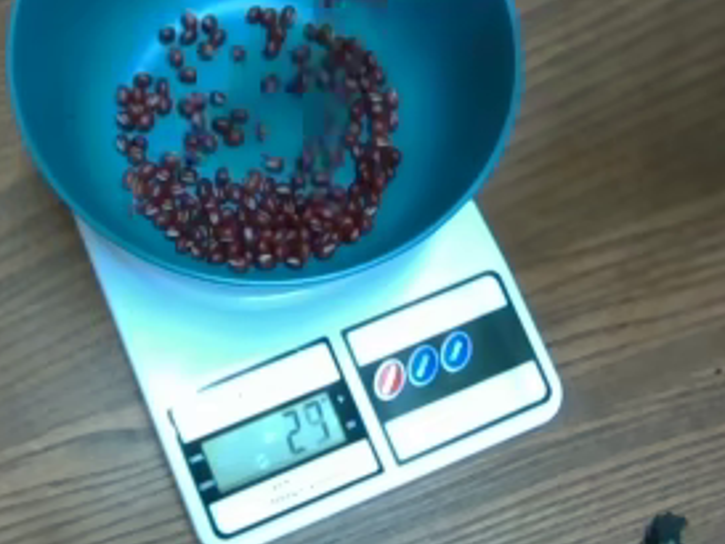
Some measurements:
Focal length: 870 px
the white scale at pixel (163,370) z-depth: 32 cm
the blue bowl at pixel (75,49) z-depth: 30 cm
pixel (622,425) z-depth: 37 cm
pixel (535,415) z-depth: 35 cm
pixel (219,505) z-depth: 32 cm
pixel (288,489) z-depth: 32 cm
